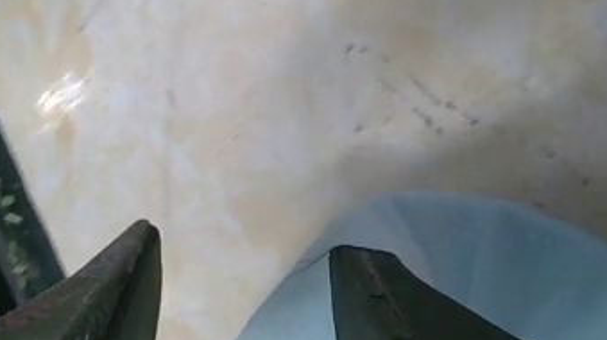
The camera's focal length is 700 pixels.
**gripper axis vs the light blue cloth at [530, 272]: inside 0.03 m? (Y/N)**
N

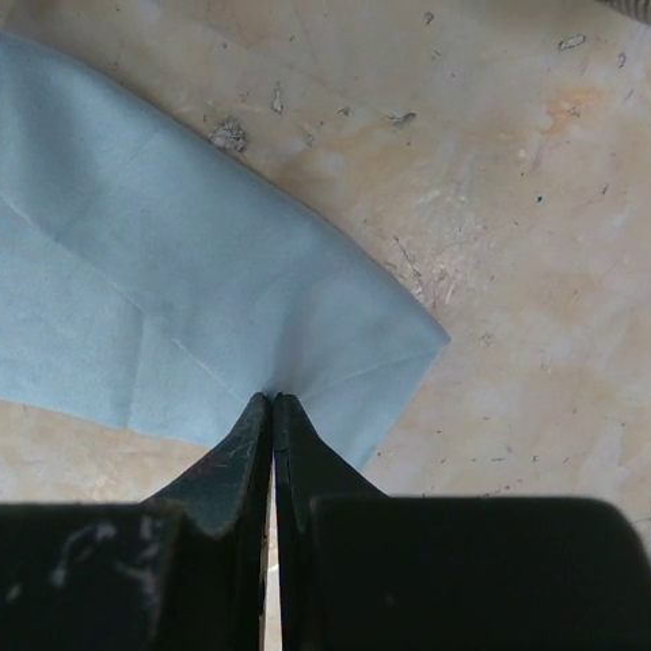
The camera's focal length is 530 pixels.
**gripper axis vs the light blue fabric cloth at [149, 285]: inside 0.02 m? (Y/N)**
N

